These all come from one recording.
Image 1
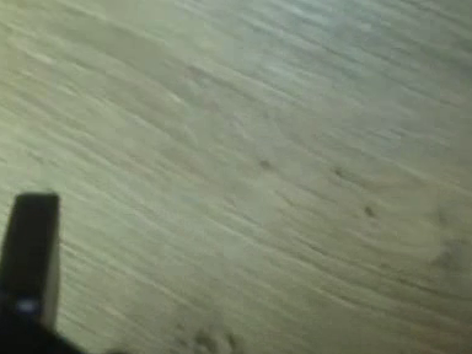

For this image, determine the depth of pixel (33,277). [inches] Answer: 4.9 inches
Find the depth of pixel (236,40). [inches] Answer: 11.3 inches
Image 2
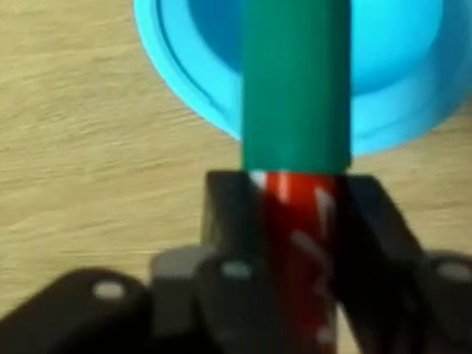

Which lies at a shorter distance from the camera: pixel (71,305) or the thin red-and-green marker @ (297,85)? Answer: Pixel (71,305)
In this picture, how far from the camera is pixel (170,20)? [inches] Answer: 10.5 inches
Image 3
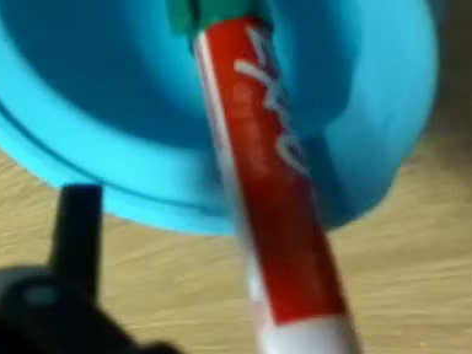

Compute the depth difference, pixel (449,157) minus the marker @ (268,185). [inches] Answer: 4.0 inches
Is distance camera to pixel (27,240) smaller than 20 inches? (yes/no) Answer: Yes
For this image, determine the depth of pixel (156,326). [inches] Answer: 14.6 inches
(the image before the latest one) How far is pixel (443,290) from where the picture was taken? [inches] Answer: 5.1 inches
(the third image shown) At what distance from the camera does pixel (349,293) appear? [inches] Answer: 12.8 inches
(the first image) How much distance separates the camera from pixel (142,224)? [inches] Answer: 11.6 inches
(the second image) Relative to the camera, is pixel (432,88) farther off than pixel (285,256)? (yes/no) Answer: Yes
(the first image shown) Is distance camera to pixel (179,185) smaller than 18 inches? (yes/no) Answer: Yes
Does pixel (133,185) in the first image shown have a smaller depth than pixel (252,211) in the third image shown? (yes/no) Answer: No
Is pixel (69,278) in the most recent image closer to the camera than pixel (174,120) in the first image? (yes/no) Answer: Yes
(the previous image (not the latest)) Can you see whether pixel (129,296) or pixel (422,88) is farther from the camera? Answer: Pixel (422,88)
